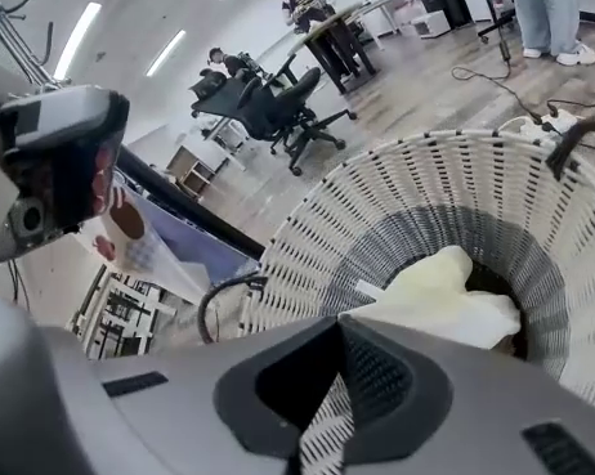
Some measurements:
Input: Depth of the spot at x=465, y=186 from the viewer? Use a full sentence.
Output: Measured from the camera, the spot at x=465, y=186 is 188 millimetres away.
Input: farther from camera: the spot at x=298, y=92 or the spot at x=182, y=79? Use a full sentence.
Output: Checking the spot at x=298, y=92 against the spot at x=182, y=79, the farther from the camera turns out to be the spot at x=182, y=79.
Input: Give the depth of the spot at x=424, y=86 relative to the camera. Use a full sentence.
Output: From the lens, the spot at x=424, y=86 is about 878 millimetres away.
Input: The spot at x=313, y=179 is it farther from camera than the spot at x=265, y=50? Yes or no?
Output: No
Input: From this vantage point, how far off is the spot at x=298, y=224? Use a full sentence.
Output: Along the camera's viewing axis, the spot at x=298, y=224 is 308 millimetres out.
